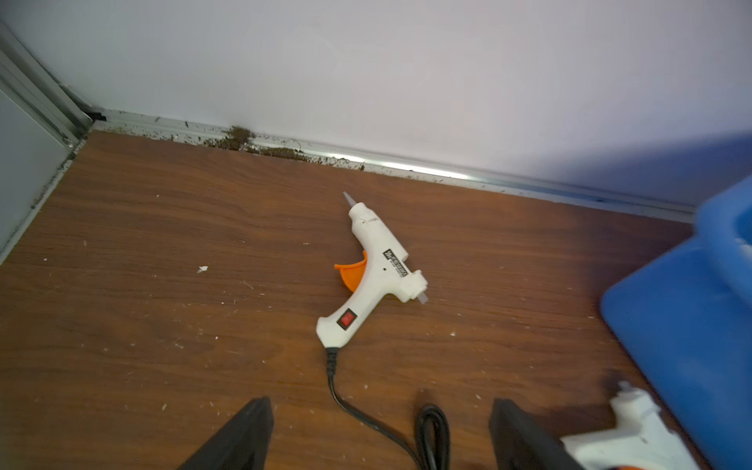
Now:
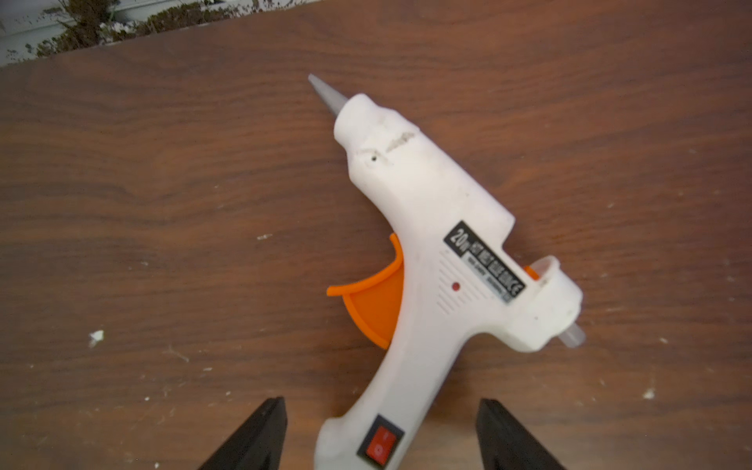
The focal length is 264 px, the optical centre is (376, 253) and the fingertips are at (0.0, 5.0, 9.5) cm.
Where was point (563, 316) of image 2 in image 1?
[419, 286]
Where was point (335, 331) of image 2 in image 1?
[330, 288]
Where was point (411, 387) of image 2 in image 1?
[362, 300]
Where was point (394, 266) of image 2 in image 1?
[363, 261]
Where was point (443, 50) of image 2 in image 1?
[394, 198]
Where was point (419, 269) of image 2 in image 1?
[372, 261]
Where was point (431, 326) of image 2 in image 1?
[373, 282]
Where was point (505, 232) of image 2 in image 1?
[404, 257]
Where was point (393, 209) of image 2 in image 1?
[366, 240]
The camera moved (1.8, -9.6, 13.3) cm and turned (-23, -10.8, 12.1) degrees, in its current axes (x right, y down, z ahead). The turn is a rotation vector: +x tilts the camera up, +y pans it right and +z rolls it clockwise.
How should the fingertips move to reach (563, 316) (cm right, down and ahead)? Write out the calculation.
Match in image 1: (419, 286)
Lens distortion: small
Without the rotation = (419, 286) rotated by (23, 10.8, -12.1) degrees = (470, 161)
Shift in y = 161 - 316 = -155 px
Pixels from centre = 161 - 253 = -92 px
Depth = (focal length * move down - pixels from centre * move ahead) / shift = (264 * (-9.6) - (-92) * 13.3) / (-155) = (-2534.4 - (-1223.6)) / (-155) = -1310.8 / (-155) = 8.5 cm
Right of the camera = (x - centre x) * depth / focal length = (563 - 376) * 8.5 / 264 = 6.0 cm
Down from the camera = (y - centre y) * depth / focal length = (316 - 253) * 8.5 / 264 = 2.0 cm
Offset = (right, down, depth) - fingertips = (6.0, 2.0, 8.5) - (0.0, 5.0, 9.5) = (6.0, -3.0, -1.0) cm
If I closed now, would that point be between the fingertips? no
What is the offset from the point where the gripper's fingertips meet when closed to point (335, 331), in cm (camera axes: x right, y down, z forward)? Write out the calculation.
Match in image 1: (330, 288)
Lens distortion: small
Without the rotation = (330, 288) rotated by (23, 10.8, -12.1) degrees = (377, 185)
Shift in y = 185 - 331 = -146 px
Pixels from centre = 185 - 253 = -68 px
Depth = (focal length * move down - pixels from centre * move ahead) / shift = (264 * (-9.6) - (-68) * 13.3) / (-146) = (-2534.4 - (-904.4)) / (-146) = -1630 / (-146) = 11.2 cm
Right of the camera: about -1.7 cm
Down from the camera: about 3.1 cm
Offset = (right, down, depth) - fingertips = (-1.7, 3.1, 11.2) - (0.0, 5.0, 9.5) = (-1.7, -1.9, 1.7) cm
If I closed now, would that point be between the fingertips? no
